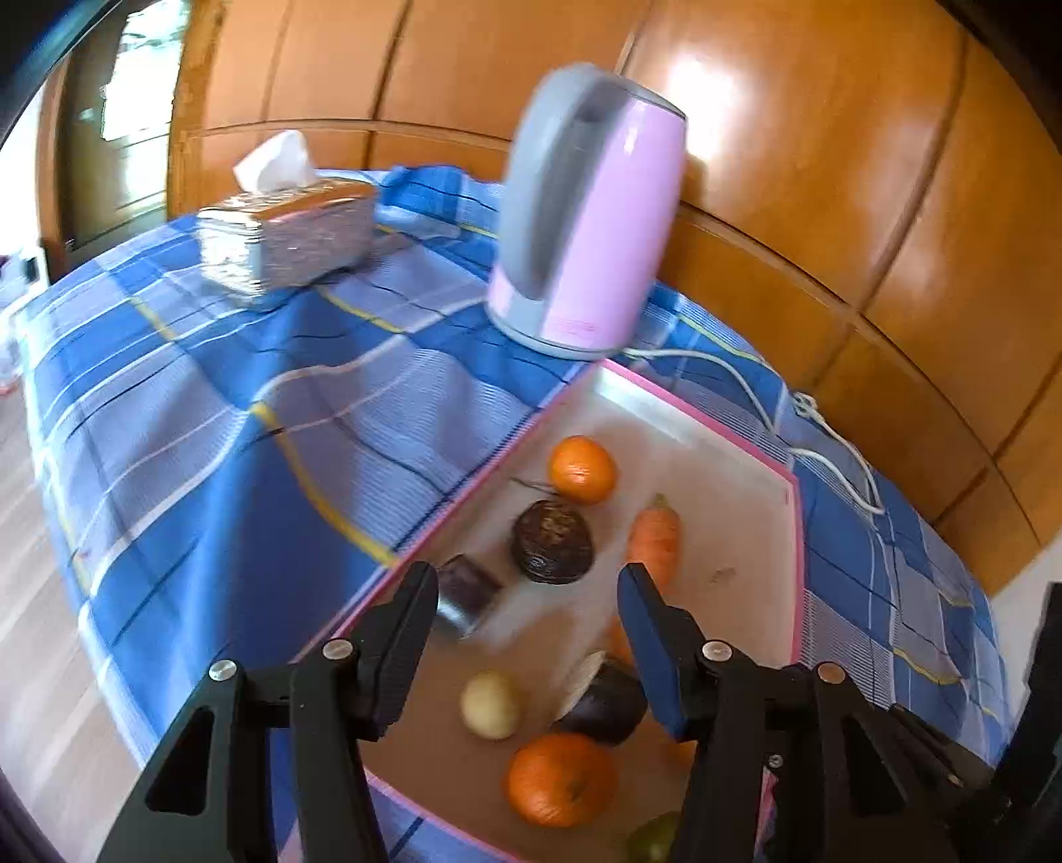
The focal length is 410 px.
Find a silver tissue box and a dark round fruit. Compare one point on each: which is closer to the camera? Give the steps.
Silver tissue box: pixel (259, 243), depth ~ 24.5 cm
Dark round fruit: pixel (551, 546), depth ~ 18.2 cm
Comparison: 18.2 < 24.5
Closer to the camera: dark round fruit
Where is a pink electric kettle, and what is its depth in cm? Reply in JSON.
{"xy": [599, 148], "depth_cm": 21.7}
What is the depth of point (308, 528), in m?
0.17
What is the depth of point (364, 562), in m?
0.17
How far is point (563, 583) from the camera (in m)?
0.19
